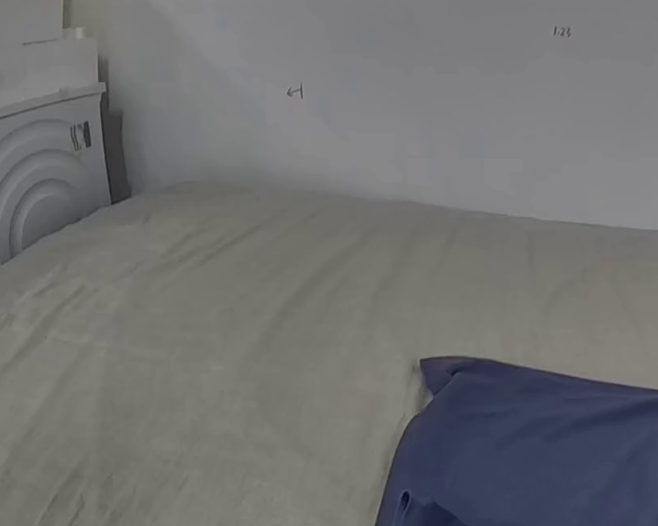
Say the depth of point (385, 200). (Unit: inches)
about 47.7 inches
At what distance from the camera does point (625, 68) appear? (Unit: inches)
about 34.6 inches
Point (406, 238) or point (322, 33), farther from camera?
point (322, 33)
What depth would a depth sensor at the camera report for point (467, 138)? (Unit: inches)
about 42.6 inches
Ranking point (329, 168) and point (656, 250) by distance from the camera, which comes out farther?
point (329, 168)
